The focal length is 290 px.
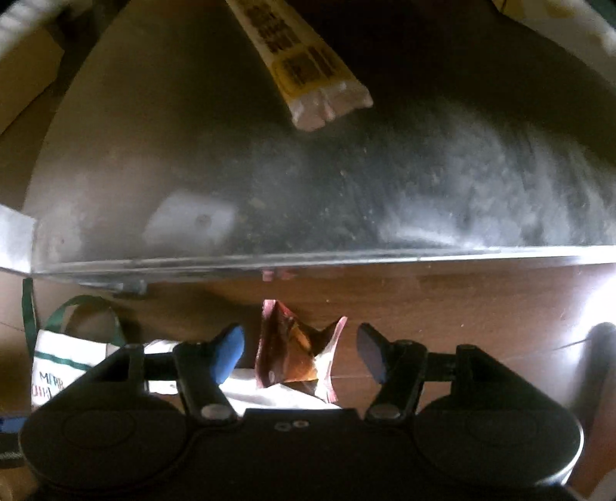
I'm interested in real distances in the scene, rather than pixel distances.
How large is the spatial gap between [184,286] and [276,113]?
5.98 inches

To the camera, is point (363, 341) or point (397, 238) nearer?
point (397, 238)

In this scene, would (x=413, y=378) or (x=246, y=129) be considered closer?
(x=413, y=378)

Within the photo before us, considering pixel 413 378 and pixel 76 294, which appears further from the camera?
pixel 76 294

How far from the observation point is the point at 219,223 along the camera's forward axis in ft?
0.300

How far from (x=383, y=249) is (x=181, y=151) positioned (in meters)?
0.079

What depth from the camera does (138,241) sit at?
0.312 feet

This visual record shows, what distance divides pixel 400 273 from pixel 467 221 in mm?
103

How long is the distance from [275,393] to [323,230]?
0.445 ft

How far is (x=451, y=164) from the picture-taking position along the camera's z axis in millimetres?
85

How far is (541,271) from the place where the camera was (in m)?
0.176

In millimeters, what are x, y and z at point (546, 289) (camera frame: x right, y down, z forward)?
(200, 23, 171)

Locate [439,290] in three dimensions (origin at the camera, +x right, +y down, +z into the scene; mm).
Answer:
(93, 20, 179)

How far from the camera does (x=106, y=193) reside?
9.7cm

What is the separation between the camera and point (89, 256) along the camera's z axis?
98 mm

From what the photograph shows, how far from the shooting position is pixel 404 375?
71 millimetres

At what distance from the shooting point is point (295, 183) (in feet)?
0.291
